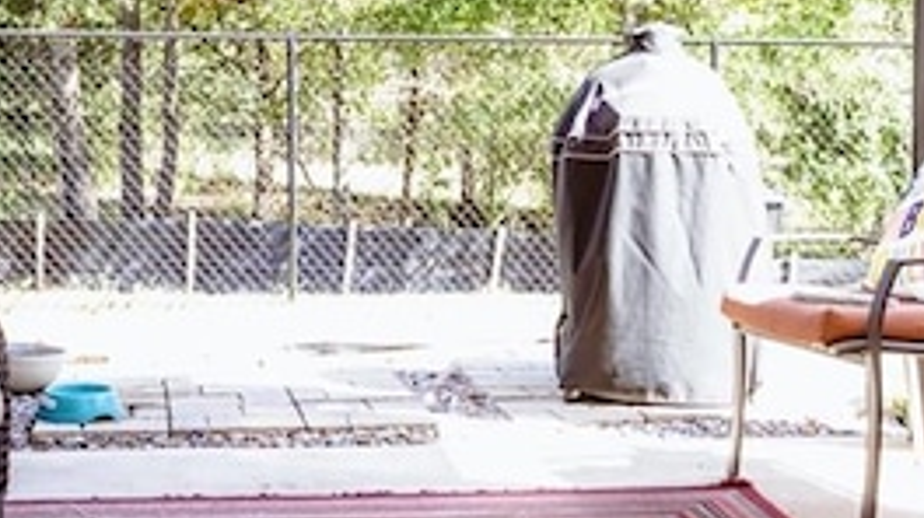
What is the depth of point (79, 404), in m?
5.20
